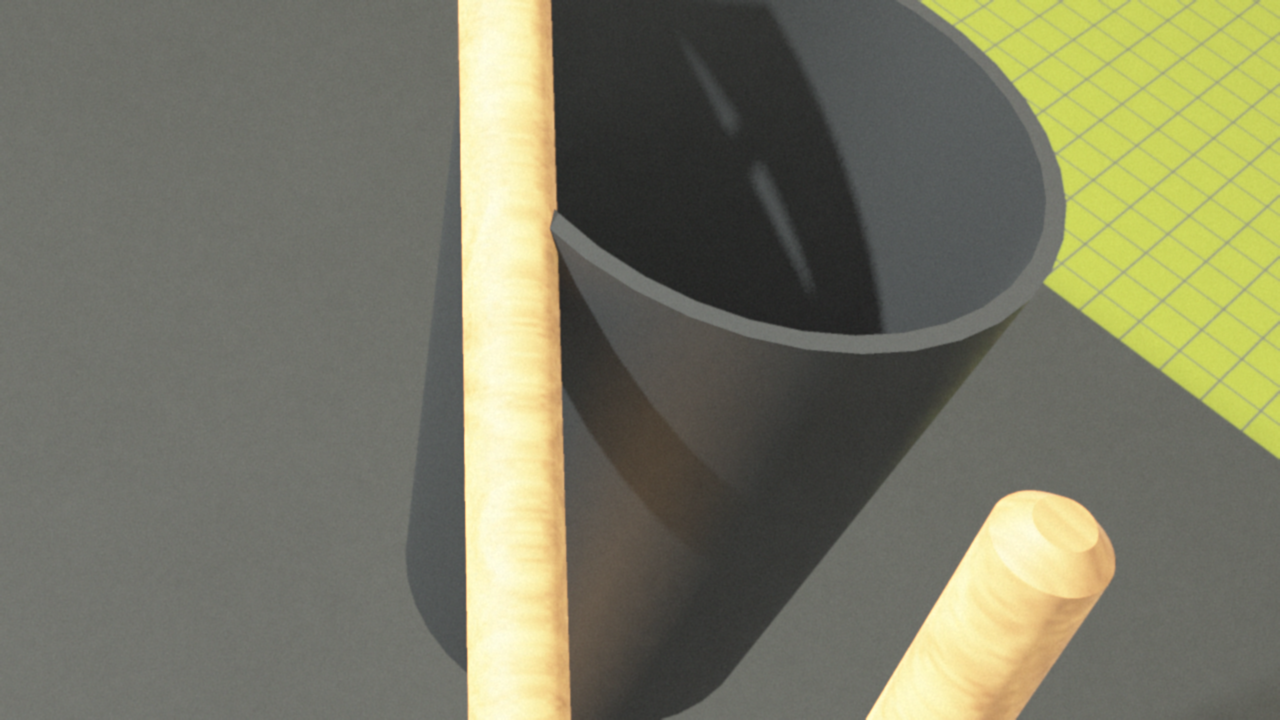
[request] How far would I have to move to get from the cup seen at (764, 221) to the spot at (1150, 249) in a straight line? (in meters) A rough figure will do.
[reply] 1.85 meters
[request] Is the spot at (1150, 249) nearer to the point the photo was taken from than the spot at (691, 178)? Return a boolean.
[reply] false
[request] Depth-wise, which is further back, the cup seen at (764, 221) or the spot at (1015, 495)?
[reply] the cup seen at (764, 221)
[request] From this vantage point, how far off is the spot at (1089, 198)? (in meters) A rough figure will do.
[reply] 2.17 meters
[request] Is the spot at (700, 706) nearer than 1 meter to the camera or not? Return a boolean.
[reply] true
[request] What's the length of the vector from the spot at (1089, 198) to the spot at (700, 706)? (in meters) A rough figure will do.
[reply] 1.65 meters
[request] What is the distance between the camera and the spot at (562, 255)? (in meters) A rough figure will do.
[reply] 0.27 meters
